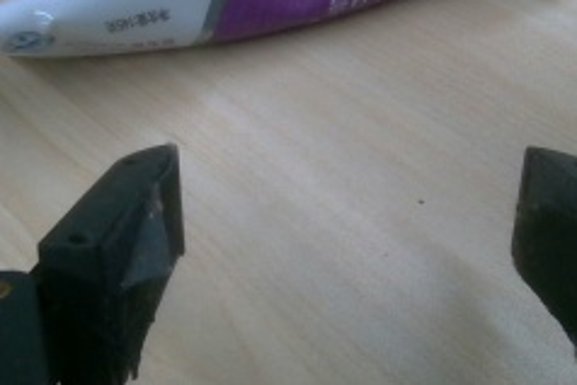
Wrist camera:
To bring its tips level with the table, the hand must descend 2.5 cm.
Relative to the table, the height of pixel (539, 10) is 0.0 cm.
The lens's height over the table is 12.7 cm.
